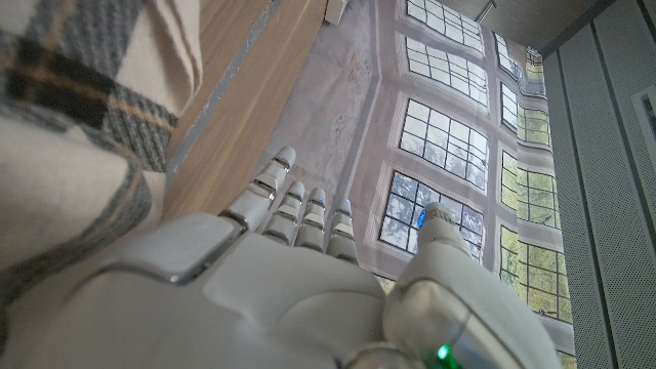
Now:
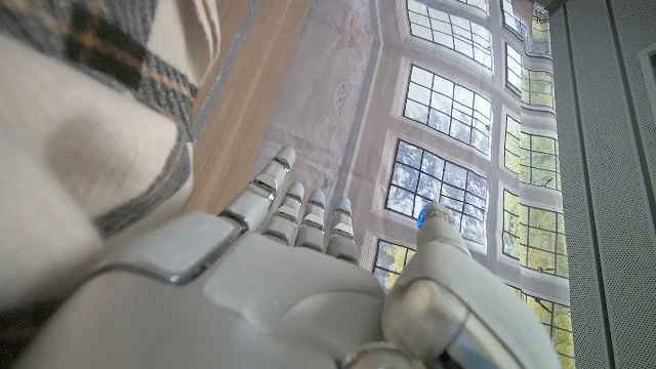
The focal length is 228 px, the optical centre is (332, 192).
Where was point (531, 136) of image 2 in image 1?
[528, 173]
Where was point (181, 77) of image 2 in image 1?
[157, 108]
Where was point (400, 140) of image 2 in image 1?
[395, 171]
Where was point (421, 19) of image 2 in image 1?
[420, 57]
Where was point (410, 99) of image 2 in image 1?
[406, 132]
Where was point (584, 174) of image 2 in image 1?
[584, 212]
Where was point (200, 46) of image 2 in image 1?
[180, 79]
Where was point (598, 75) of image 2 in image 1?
[592, 116]
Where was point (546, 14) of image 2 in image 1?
[540, 58]
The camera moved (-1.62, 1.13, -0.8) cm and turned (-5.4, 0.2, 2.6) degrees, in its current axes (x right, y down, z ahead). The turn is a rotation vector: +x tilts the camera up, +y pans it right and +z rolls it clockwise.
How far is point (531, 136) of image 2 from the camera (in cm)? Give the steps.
Same point in image 1: (528, 173)
Lens distortion: small
Without the rotation = (528, 173) rotated by (5.4, -0.2, -2.6) degrees = (528, 142)
Disparity in y = 142 - 136 = 6 px, too small to triangulate
Depth by eye ≈ 72.8 cm
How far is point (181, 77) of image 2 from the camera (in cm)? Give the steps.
Same point in image 1: (157, 108)
Lens distortion: small, but non-square pixels can throw off triangulation
Depth by eye ≈ 14.5 cm
